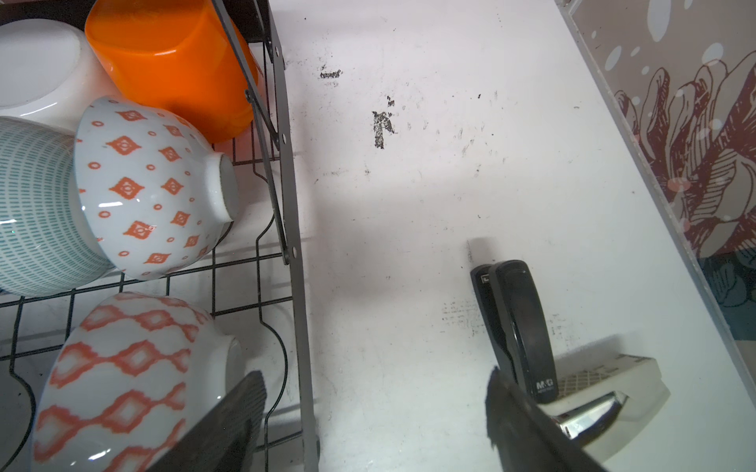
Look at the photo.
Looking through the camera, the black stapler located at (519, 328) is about 19.9 cm away.
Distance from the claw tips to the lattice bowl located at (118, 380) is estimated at 11.5 cm.
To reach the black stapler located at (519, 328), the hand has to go right.
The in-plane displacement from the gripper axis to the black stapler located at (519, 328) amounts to 10.9 cm to the right and 6.2 cm down.
